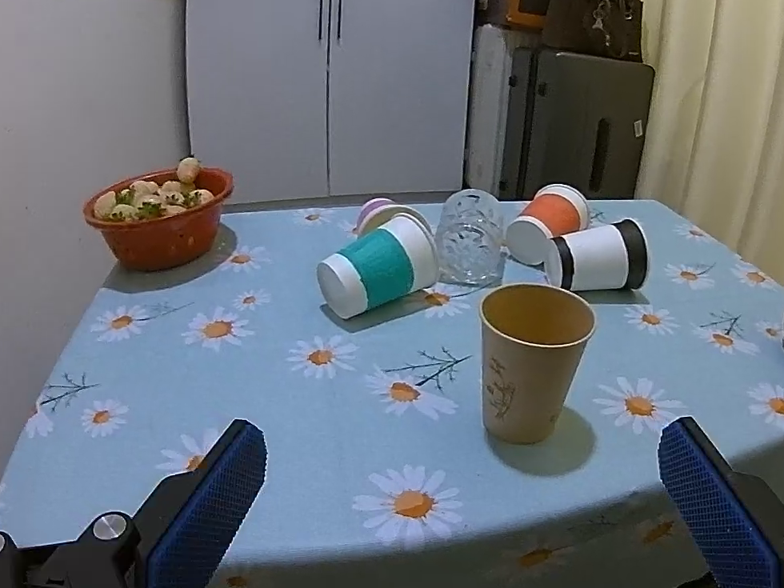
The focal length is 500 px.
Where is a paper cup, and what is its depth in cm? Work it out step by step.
Pixel: (536, 327)
Opposite edges: (537, 284), (540, 440)
Span in the image = √((540 − 537)² + (440 − 284)²) = 156 px
Real span ≈ 10.2 cm
Distance from the camera = focal length × real span ÷ span in the image = 500 × 10.2 ÷ 156 = 32.7 cm
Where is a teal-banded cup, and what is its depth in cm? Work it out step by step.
Pixel: (390, 262)
Opposite edges: (322, 295), (433, 240)
Span in the image = √((433 − 322)² + (295 − 240)²) = 124 px
Real span ≈ 10.7 cm
Distance from the camera = focal length × real span ÷ span in the image = 500 × 10.7 ÷ 124 = 43.1 cm
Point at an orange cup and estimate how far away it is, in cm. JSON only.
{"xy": [558, 209], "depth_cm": 53.7}
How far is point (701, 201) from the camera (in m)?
1.230
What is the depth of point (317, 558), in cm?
22.5
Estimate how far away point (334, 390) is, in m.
0.342
